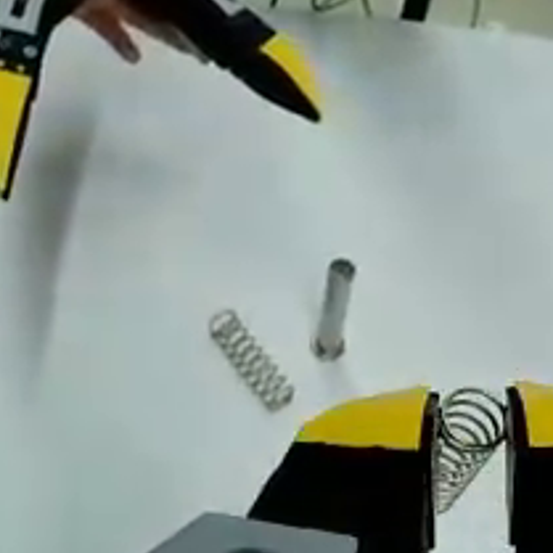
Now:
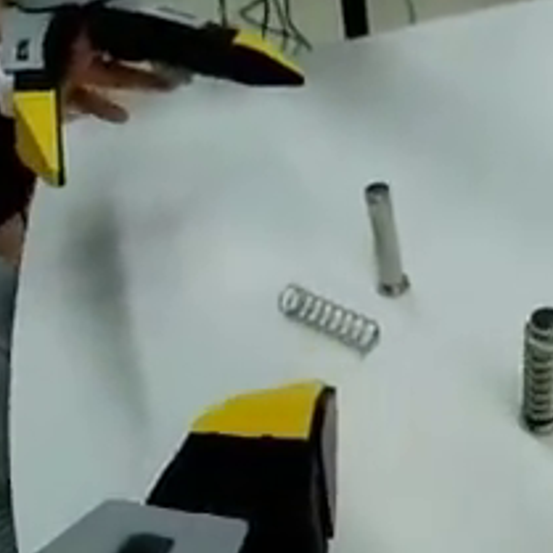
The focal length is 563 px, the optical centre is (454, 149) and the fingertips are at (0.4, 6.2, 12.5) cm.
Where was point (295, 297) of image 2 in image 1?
[228, 325]
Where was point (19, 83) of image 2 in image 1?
[2, 44]
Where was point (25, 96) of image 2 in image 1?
out of view
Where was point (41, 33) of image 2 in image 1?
out of view
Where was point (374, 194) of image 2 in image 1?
[338, 269]
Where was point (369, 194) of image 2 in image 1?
[333, 267]
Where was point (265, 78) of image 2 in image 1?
[279, 98]
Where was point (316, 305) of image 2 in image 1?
[243, 343]
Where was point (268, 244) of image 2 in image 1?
[224, 253]
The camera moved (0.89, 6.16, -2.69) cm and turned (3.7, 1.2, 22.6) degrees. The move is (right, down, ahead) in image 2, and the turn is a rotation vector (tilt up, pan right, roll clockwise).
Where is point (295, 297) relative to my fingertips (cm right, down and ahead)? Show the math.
Match in image 1: (228, 325)
Lens distortion: too large to triangulate
Depth by eye ≈ 25.6 cm
Right of the camera ≈ -7.7 cm
Down from the camera ≈ 7.1 cm
From the fingertips = (right, down, depth) - fingertips = (-7.7, 7.1, 25.6) - (0.4, 6.2, 12.5) = (-8.1, 0.9, 13.1) cm
Between the fingers? no
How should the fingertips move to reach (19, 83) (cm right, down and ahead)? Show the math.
Match in image 1: (2, 44)
Lens distortion: too large to triangulate
Depth by eye ≈ 19.5 cm
Right of the camera ≈ -19.4 cm
Down from the camera ≈ -3.0 cm
From the fingertips = (right, down, depth) - fingertips = (-19.4, -3.0, 19.5) - (0.4, 6.2, 12.5) = (-19.8, -9.2, 7.0) cm
Between the fingers? no
